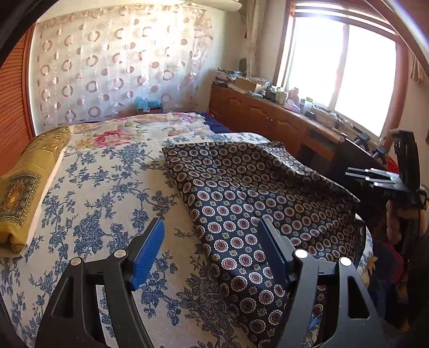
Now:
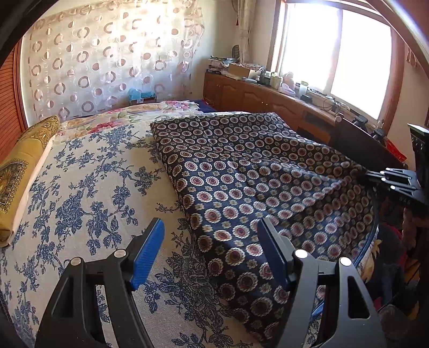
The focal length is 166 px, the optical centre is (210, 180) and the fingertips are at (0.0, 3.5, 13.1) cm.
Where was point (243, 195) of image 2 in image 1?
[250, 224]
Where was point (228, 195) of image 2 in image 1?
[236, 225]
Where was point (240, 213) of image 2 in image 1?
[245, 243]
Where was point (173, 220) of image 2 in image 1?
[190, 245]
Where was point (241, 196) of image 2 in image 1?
[248, 226]
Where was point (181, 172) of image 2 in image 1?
[194, 202]
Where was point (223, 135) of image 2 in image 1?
[231, 166]
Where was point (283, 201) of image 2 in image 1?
[284, 233]
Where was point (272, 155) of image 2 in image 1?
[277, 188]
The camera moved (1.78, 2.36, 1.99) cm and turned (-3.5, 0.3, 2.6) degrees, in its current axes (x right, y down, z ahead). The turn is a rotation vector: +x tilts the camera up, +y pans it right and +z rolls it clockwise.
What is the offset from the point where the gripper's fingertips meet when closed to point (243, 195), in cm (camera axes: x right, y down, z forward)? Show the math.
Match in image 1: (250, 224)
Lens distortion: too large to triangulate
Depth: about 19.0 cm
Right of the camera = (x - centre x) * depth / focal length = (243 - 210) * 19.0 / 166 = 3.8 cm
Down from the camera = (y - centre y) * depth / focal length = (195 - 180) * 19.0 / 166 = 1.7 cm
Offset = (right, down, depth) - fingertips = (3.8, 1.7, 19.0) - (0.0, 3.5, 13.1) = (3.8, -1.8, 5.9) cm
Is that point where the fingertips would close? no
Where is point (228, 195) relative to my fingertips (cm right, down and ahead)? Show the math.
Match in image 1: (236, 225)
Lens distortion: too large to triangulate
Depth: about 18.5 cm
Right of the camera = (x - centre x) * depth / focal length = (228 - 210) * 18.5 / 166 = 2.0 cm
Down from the camera = (y - centre y) * depth / focal length = (195 - 180) * 18.5 / 166 = 1.7 cm
Offset = (right, down, depth) - fingertips = (2.0, 1.7, 18.5) - (0.0, 3.5, 13.1) = (2.0, -1.8, 5.4) cm
Is that point where the fingertips would close? no
